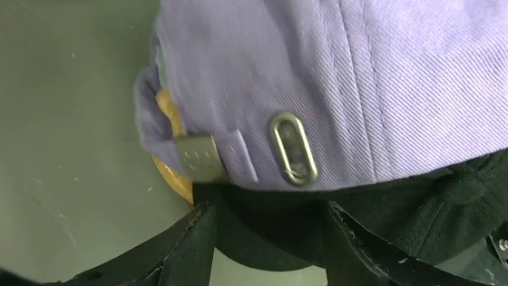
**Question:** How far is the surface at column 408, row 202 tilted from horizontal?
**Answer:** 37°.

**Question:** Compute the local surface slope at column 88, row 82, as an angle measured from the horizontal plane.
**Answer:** 0°.

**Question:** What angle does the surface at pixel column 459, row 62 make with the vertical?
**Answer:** 55°.

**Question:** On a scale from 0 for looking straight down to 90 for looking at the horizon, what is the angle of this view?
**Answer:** 28°.

